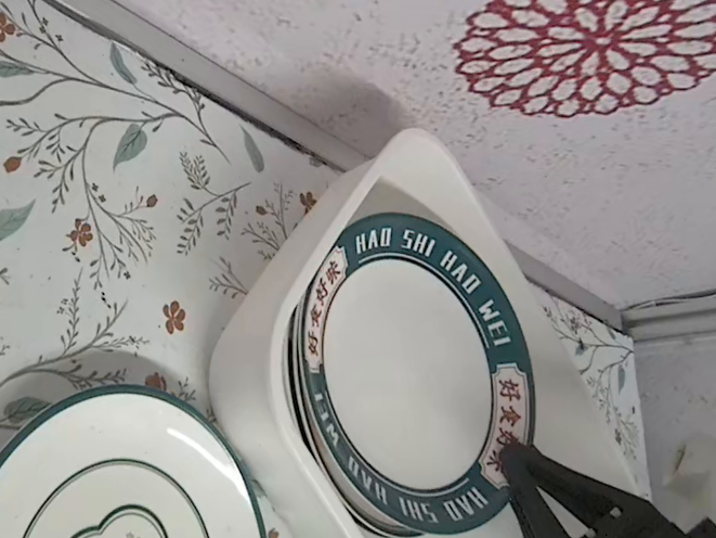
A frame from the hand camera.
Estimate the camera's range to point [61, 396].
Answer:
33.2 cm
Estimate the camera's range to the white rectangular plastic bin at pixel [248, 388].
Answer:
36.5 cm
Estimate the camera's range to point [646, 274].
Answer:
84.5 cm
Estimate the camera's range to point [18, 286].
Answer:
32.3 cm
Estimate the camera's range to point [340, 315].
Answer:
45.5 cm
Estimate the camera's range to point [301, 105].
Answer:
53.2 cm
